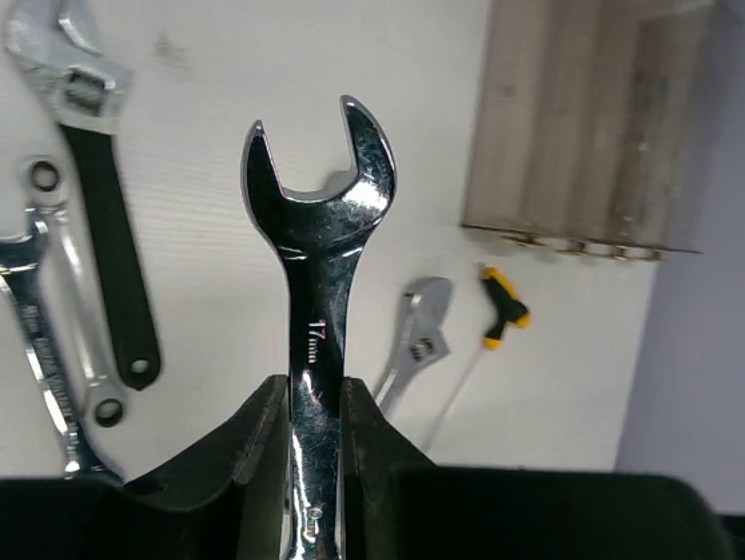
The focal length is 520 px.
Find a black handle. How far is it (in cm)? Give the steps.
Location: (127, 313)
Endpoints: (85, 130), (145, 386)
Span in the image = sqrt((145 - 85)^2 + (386 - 130)^2) = 263 px
Actual span: about 12.9 cm
Depth = focal length * actual span / span in the image = 520 * 12.9 / 263 = 25.5 cm
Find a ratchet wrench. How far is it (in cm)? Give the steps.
Location: (44, 181)
Endpoints: (38, 157), (110, 427)
Span in the image = sqrt((110 - 38)^2 + (427 - 157)^2) = 279 px
Actual span: about 13.5 cm
Depth = focal length * actual span / span in the image = 520 * 13.5 / 279 = 25.2 cm
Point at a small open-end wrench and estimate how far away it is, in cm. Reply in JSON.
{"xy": [317, 230], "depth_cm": 12.3}
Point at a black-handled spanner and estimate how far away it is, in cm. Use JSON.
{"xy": [50, 34], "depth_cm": 21.6}
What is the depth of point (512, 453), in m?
0.53
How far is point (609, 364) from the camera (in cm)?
61.9
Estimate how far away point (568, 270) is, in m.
0.52
